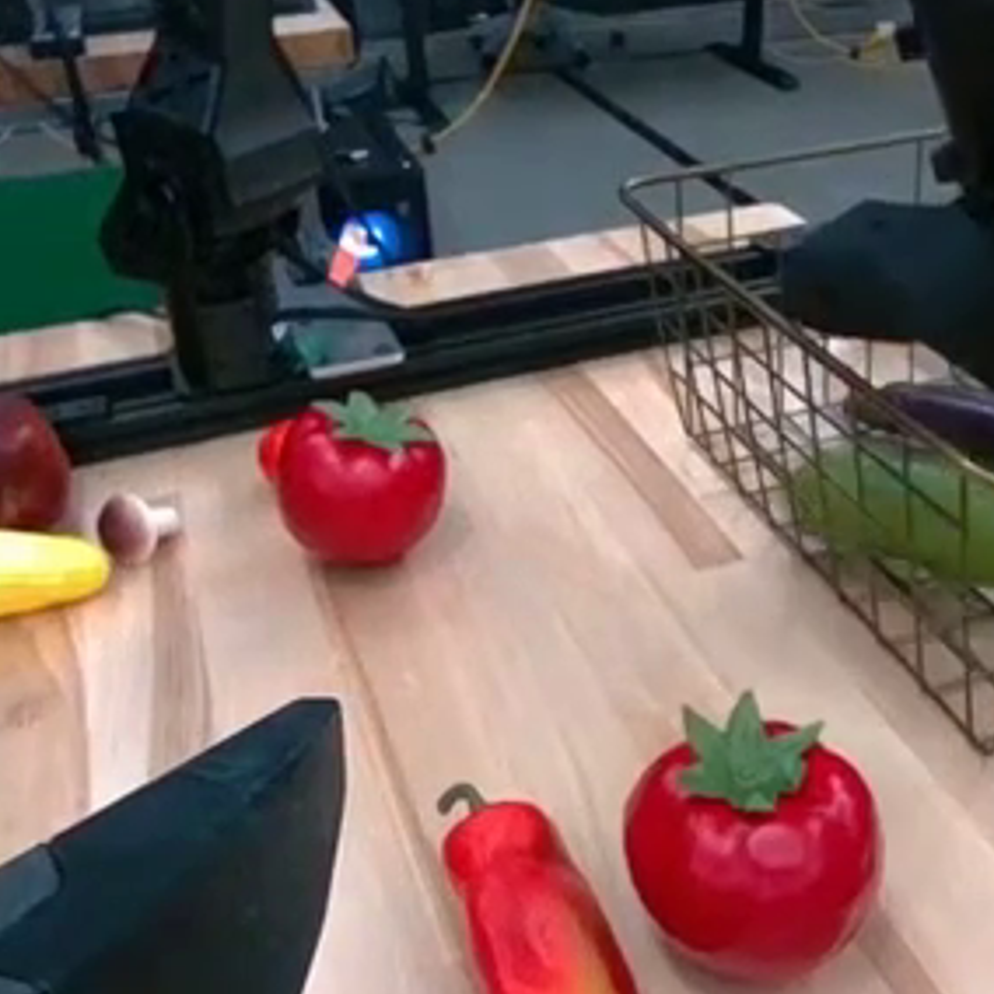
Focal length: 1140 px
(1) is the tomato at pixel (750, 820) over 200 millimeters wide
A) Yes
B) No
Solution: B
